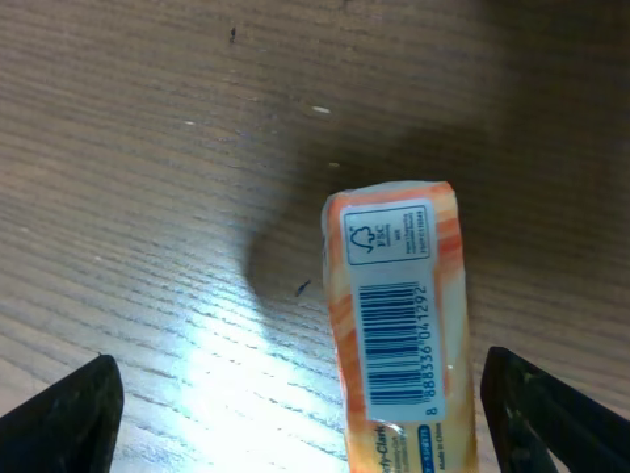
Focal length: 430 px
Depth-wise, the spot at x=395, y=435 or the spot at x=130, y=447: which comes first?
Answer:
Depth-wise, of the spot at x=395, y=435 and the spot at x=130, y=447, the nearer is the spot at x=395, y=435.
How much farther away does the spot at x=629, y=262 sit than the small orange cardboard box located at x=398, y=329?
Answer:
Relative to the small orange cardboard box located at x=398, y=329, the spot at x=629, y=262 is further back by 4.5 cm.
Compute the depth of the spot at x=337, y=400 in camera coordinates.
Answer:
Relative to the camera, the spot at x=337, y=400 sits at a depth of 14.4 cm.
Estimate the camera's range to the spot at x=76, y=259.
Answer:
In camera coordinates, the spot at x=76, y=259 has a depth of 14.9 cm.
Is the spot at x=507, y=288 more than 23 cm from where the picture was taken? (yes/no)
Answer:
No.
From where this photo was taken, how far away is the spot at x=242, y=385?
Answer:
The spot at x=242, y=385 appears at a camera distance of 14.7 cm.
